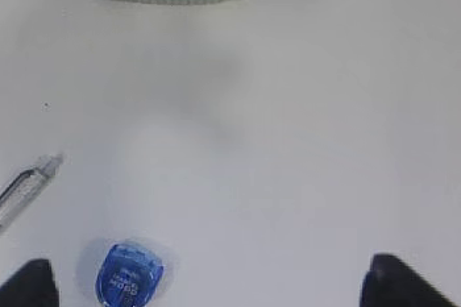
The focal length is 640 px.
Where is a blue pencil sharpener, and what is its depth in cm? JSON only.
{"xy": [132, 269], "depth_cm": 39.9}
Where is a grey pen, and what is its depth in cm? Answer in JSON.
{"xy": [32, 181], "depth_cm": 41.8}
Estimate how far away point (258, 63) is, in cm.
44.2
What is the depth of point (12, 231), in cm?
42.1
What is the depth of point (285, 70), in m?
0.44
